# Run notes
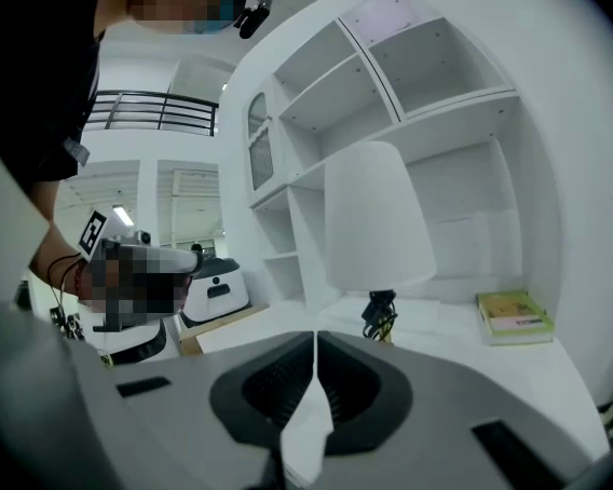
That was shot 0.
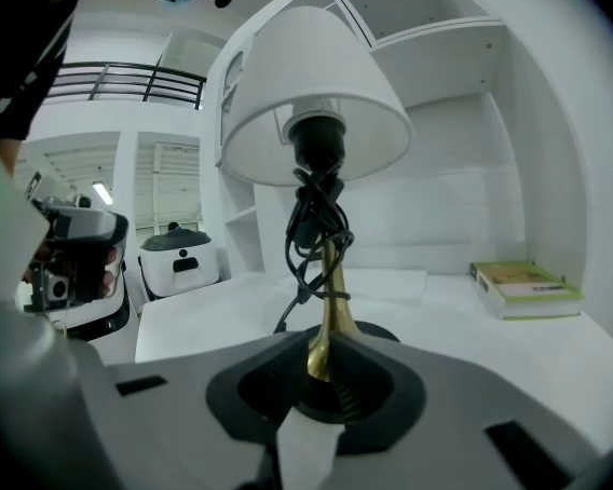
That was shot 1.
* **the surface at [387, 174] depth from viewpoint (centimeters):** 44.6
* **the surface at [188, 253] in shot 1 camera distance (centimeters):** 94.7
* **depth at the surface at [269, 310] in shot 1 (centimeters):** 32.6
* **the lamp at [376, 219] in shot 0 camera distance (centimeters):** 16.4
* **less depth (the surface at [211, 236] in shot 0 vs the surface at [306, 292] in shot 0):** surface at [306, 292] in shot 0
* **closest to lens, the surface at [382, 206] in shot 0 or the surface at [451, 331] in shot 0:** surface at [382, 206] in shot 0
